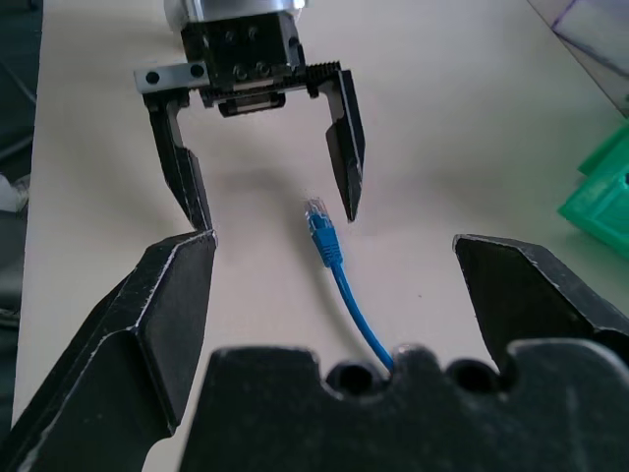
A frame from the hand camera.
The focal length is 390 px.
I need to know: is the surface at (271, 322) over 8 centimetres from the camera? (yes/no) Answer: Yes
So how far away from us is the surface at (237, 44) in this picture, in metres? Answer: The camera is 0.171 metres from the surface at (237, 44).
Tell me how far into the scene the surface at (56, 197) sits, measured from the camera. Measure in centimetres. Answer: Estimated at 21.3 centimetres.
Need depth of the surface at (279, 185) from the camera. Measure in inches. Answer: It's roughly 9.1 inches from the lens.
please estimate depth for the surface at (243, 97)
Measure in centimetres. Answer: Looks like 19.3 centimetres.
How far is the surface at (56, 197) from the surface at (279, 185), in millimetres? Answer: 123 millimetres or so.
